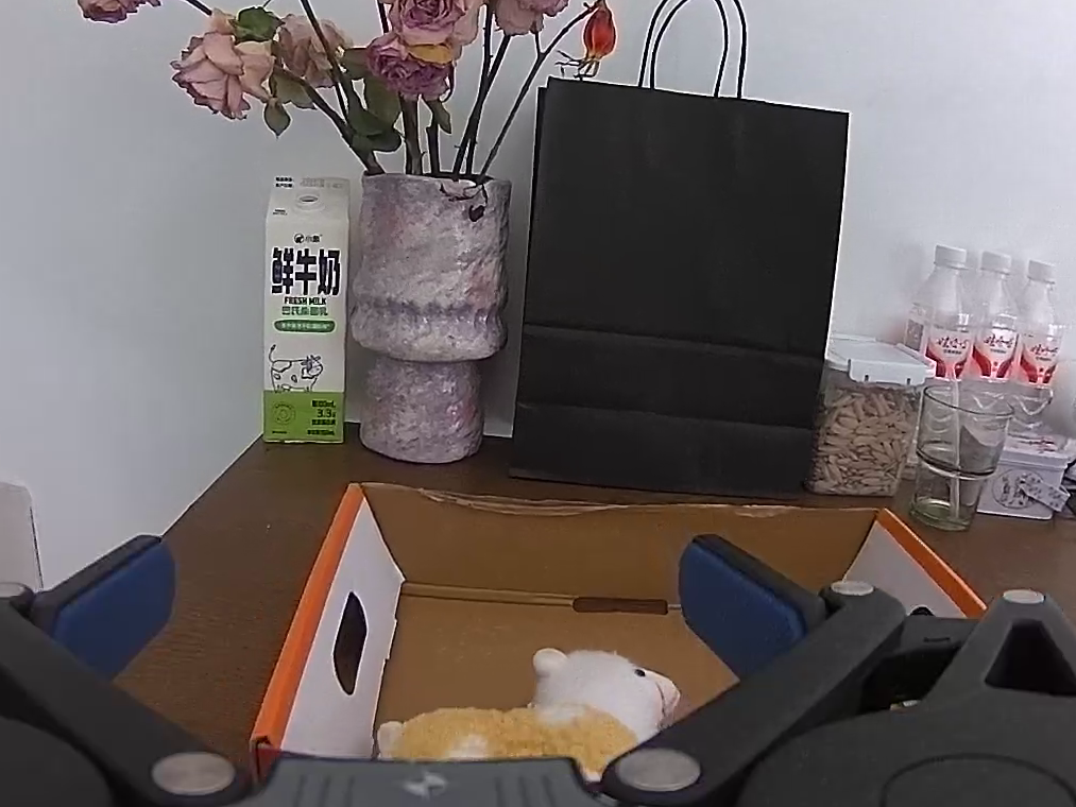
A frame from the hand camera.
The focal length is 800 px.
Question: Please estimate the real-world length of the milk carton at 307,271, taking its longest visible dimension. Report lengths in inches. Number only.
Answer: 9.2

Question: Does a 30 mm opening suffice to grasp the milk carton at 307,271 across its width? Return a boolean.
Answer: False

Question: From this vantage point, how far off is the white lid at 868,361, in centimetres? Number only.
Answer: 60.1

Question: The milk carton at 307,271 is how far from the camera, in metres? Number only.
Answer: 0.674

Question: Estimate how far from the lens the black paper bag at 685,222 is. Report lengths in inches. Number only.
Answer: 24.0

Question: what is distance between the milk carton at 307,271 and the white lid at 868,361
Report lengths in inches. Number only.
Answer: 19.2

